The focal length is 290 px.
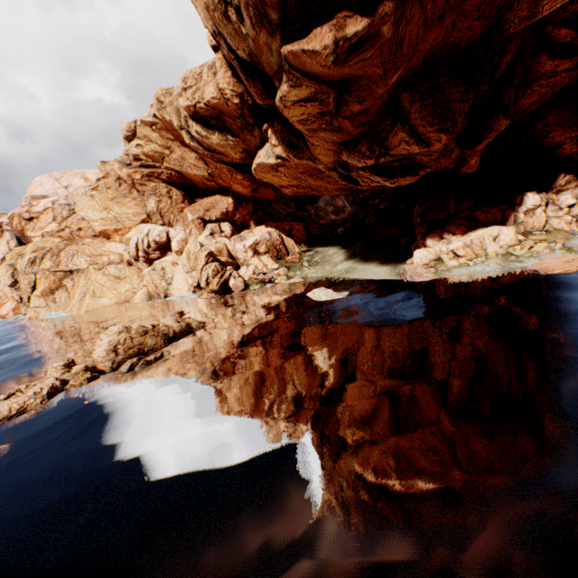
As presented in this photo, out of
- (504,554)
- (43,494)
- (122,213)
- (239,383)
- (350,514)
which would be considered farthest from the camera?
(122,213)

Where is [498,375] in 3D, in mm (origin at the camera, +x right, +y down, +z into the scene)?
(8463, 3476, 11648)

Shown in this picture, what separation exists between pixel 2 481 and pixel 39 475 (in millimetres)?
1418

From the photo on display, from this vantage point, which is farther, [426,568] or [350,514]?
[350,514]

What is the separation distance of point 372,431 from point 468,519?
11.6ft

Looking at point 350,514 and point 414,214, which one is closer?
point 350,514

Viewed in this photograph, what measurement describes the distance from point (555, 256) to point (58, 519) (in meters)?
37.2

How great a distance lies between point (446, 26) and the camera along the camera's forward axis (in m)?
20.3

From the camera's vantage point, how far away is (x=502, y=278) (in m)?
24.7

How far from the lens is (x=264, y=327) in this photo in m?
23.5

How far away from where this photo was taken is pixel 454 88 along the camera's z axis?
81.1 feet

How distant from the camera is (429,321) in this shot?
1842 centimetres

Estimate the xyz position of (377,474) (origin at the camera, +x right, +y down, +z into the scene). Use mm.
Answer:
(2480, 5228, 8141)

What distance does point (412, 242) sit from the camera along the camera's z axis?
37344mm

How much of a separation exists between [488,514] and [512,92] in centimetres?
3362

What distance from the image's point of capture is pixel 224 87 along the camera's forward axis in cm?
3553

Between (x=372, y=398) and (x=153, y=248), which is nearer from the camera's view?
(x=372, y=398)

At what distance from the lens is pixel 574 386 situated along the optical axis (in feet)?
33.6

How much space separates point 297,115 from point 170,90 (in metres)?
33.5

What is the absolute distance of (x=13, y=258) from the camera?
196 ft

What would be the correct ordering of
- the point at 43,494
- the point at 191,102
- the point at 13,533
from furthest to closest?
1. the point at 191,102
2. the point at 43,494
3. the point at 13,533

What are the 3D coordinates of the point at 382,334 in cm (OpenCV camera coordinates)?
(571, 279, 1766)

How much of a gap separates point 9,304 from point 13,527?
245ft
